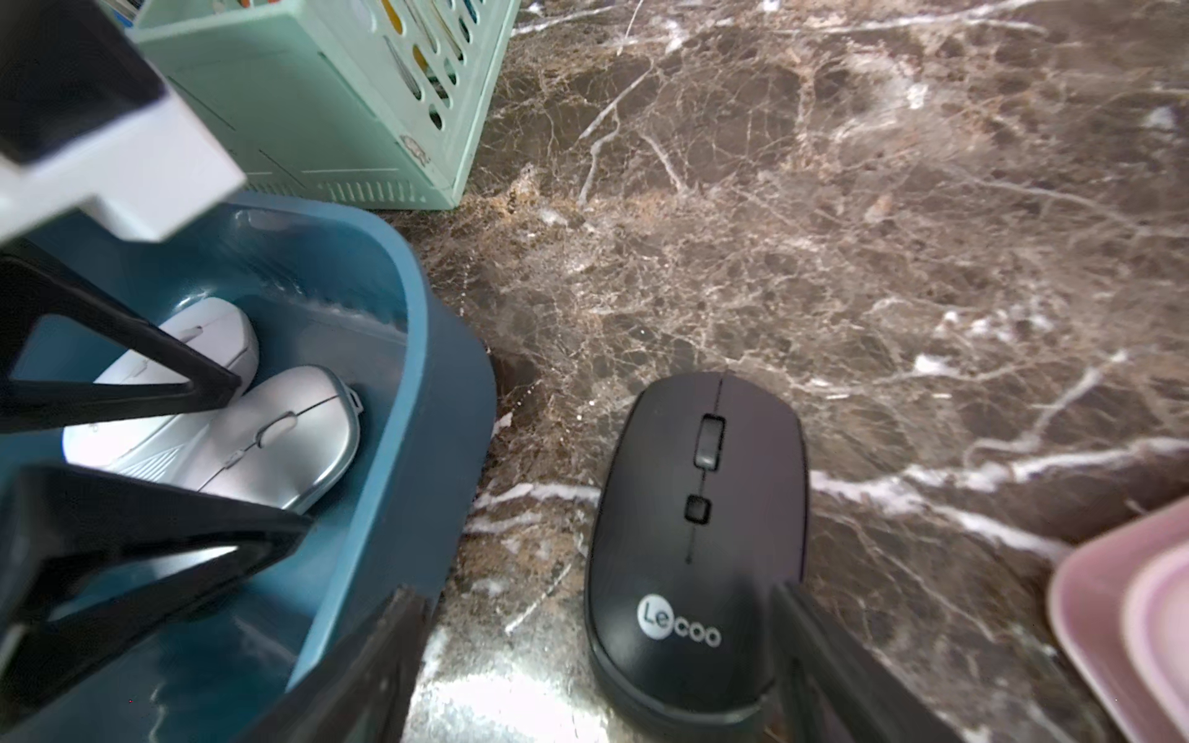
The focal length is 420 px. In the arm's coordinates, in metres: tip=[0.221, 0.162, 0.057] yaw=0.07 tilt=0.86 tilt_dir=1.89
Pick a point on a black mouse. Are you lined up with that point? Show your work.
Black mouse: pixel (703, 504)
Spot straight below the gripper: (611, 600)
Error right in the picture ≈ 0.026 m
Error up in the picture ≈ 0.023 m
Picture right, in the arm's axes = (cos(yaw), sin(yaw)) = (cos(0.07), sin(0.07)) = (0.998, 0.070)
Picture up, in the arm's axes = (-sin(yaw), cos(yaw)) = (-0.070, 0.998)
Move = error right · picture right + error up · picture up = 0.026 · (0.998, 0.070) + 0.023 · (-0.070, 0.998) = (0.024, 0.025) m
New position = tip + move = (0.221, 0.162) + (0.024, 0.025) = (0.245, 0.187) m
Distance to move = √(0.024² + 0.025²) = 0.035 m
Lined up (within 0.02 m)? 0.035 ≥ 0.02, so no
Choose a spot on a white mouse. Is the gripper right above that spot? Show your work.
White mouse: pixel (134, 447)
Spot straight below the gripper: (611, 600)
Error right in the picture ≈ -0.202 m
Error up in the picture ≈ 0.047 m
Picture right, in the arm's axes = (cos(yaw), sin(yaw)) = (cos(0.07), sin(0.07)) = (0.998, 0.070)
Picture up, in the arm's axes = (-sin(yaw), cos(yaw)) = (-0.070, 0.998)
Move = error right · picture right + error up · picture up = -0.202 · (0.998, 0.070) + 0.047 · (-0.070, 0.998) = (-0.205, 0.033) m
New position = tip + move = (0.221, 0.162) + (-0.205, 0.033) = (0.016, 0.195) m
Distance to move = √((-0.205)² + 0.033²) = 0.208 m
Lined up (within 0.02 m)? 0.208 ≥ 0.02, so no
